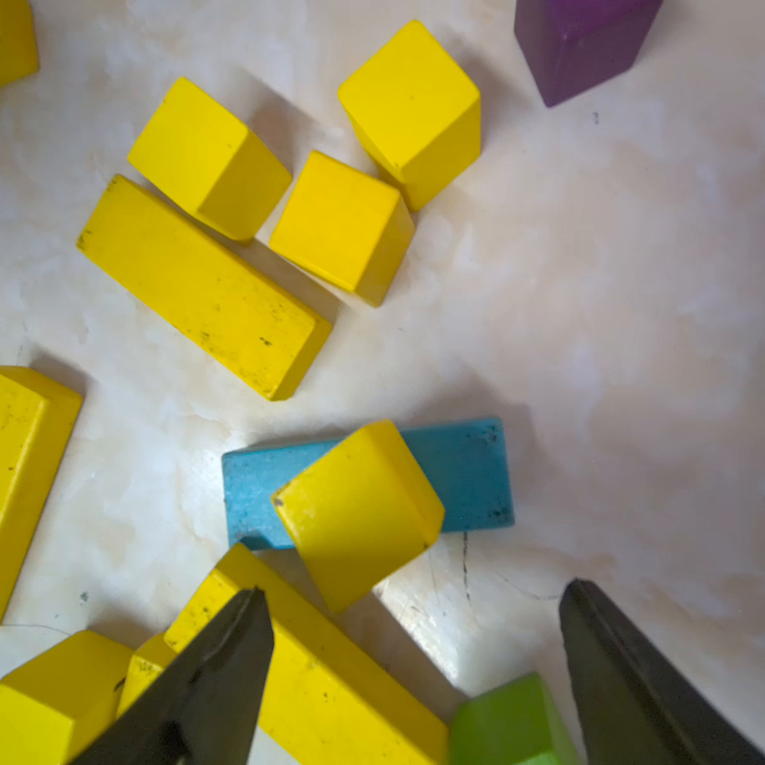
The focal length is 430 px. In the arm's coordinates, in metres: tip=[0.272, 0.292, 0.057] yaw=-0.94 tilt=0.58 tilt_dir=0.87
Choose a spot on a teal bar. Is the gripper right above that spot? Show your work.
Teal bar: pixel (469, 465)
Where the gripper would land: (439, 547)
Gap right in the image ≈ 0.010 m
Gap up in the image ≈ 0.027 m
Image right, in the arm's axes = (cos(yaw), sin(yaw)) = (cos(-0.94), sin(-0.94)) = (0.590, -0.808)
Image up, in the arm's axes = (-sin(yaw), cos(yaw)) = (0.808, 0.590)
Move = gap right * image right + gap up * image up = 0.010 * (0.590, -0.808) + 0.027 * (0.808, 0.590) = (0.028, 0.008) m
Target = tip + move = (0.272, 0.292) + (0.028, 0.008) = (0.300, 0.300) m
Length of the move = sqrt(0.028^2 + 0.008^2) = 0.029 m
Lined up (within 0.02 m)? 0.029 >= 0.02, so no
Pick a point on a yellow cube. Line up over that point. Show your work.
Yellow cube: pixel (357, 502)
Where the gripper would land: (439, 547)
Gap right in the image ≈ -0.015 m
Gap up in the image ≈ 0.021 m
Image right, in the arm's axes = (cos(yaw), sin(yaw)) = (cos(-0.94), sin(-0.94)) = (0.590, -0.808)
Image up, in the arm's axes = (-sin(yaw), cos(yaw)) = (0.808, 0.590)
Move = gap right * image right + gap up * image up = -0.015 * (0.590, -0.808) + 0.021 * (0.808, 0.590) = (0.008, 0.025) m
Target = tip + move = (0.272, 0.292) + (0.008, 0.025) = (0.280, 0.317) m
Length of the move = sqrt(0.008^2 + 0.025^2) = 0.026 m
Lined up before the move (within 0.02 m)? 0.026 >= 0.02, so no
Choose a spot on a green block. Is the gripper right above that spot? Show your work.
Green block: pixel (507, 723)
Where the gripper would land: (439, 547)
Gap right in the image ≈ 0.021 m
Gap up in the image ≈ -0.040 m
Image right, in the arm's axes = (cos(yaw), sin(yaw)) = (cos(-0.94), sin(-0.94)) = (0.590, -0.808)
Image up, in the arm's axes = (-sin(yaw), cos(yaw)) = (0.808, 0.590)
Move = gap right * image right + gap up * image up = 0.021 * (0.590, -0.808) + (-0.040) * (0.808, 0.590) = (-0.020, -0.041) m
Target = tip + move = (0.272, 0.292) + (-0.020, -0.041) = (0.252, 0.251) m
Length of the move = sqrt((-0.020)^2 + (-0.041)^2) = 0.046 m
Lined up (within 0.02 m)? 0.046 >= 0.02, so no
